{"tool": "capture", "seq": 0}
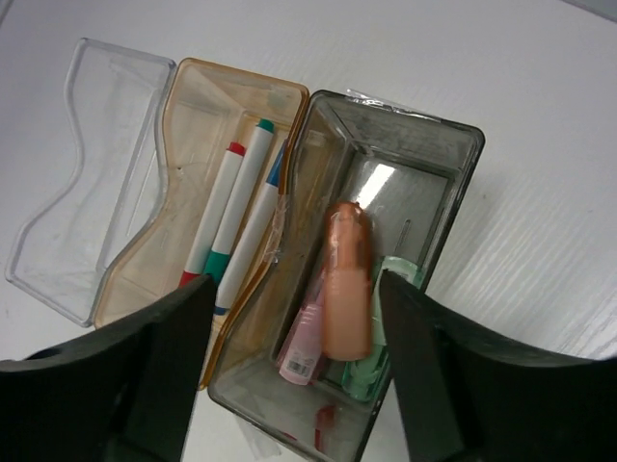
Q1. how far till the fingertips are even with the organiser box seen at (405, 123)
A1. Approximately 6.8 centimeters

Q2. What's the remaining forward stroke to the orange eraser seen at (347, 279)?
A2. Approximately 3.0 centimeters

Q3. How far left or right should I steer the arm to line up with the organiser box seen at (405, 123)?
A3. Right 4.9 centimeters

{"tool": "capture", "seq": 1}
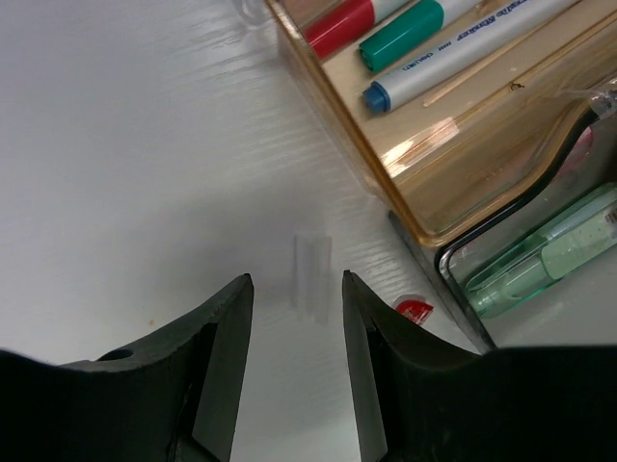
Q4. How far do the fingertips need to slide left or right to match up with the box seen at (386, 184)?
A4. Right 2.5 centimeters

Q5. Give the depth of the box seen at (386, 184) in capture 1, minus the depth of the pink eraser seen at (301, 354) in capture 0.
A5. -12.0 centimeters

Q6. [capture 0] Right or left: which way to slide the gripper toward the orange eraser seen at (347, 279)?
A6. Right

